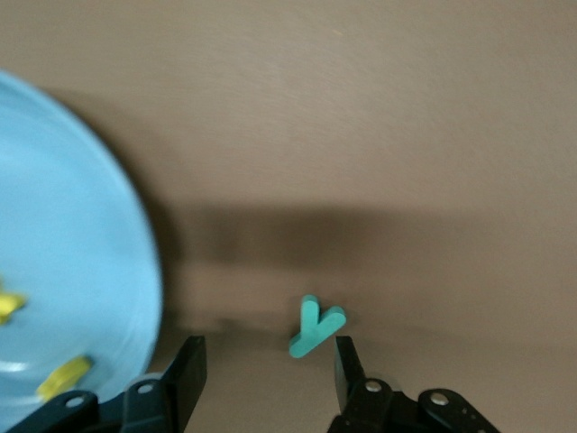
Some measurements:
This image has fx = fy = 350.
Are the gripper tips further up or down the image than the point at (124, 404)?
up
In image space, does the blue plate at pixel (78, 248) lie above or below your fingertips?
above
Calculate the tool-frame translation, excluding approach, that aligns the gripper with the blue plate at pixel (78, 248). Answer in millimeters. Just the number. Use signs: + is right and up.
[-98, 47]
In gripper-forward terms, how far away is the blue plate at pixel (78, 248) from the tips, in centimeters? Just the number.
1.6
